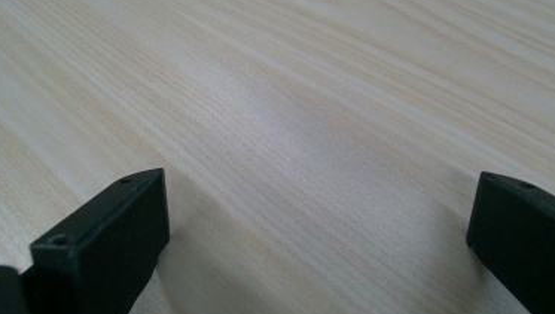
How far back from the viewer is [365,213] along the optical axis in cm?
10.2

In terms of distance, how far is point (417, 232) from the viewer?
9.9 cm

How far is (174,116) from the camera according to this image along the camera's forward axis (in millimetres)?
122

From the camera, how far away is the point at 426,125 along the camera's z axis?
11.6cm

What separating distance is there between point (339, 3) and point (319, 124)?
0.219 feet

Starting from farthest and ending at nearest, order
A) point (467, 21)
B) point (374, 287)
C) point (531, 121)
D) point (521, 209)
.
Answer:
point (467, 21)
point (531, 121)
point (374, 287)
point (521, 209)

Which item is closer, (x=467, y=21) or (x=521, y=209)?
(x=521, y=209)

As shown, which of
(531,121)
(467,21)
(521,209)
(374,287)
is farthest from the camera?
(467,21)

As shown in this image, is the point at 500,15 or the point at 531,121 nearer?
the point at 531,121

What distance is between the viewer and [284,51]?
0.14m

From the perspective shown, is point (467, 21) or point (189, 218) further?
point (467, 21)

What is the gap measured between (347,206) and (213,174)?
0.150 ft

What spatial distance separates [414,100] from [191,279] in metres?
0.10

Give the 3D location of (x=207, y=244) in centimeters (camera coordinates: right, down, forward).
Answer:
(-2.1, 2.7, 10.0)

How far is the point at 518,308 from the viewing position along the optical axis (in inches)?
3.48

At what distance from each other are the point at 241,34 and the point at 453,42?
0.295ft

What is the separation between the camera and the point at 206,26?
0.14 metres

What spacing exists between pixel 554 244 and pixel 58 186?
0.449ft

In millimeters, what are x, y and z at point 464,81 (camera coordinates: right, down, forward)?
(74, -30, 125)

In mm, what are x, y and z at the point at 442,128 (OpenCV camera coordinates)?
(60, -10, 115)

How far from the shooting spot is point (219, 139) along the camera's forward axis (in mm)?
117

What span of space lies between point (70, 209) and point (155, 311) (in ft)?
0.15

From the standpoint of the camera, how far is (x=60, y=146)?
11.8 cm
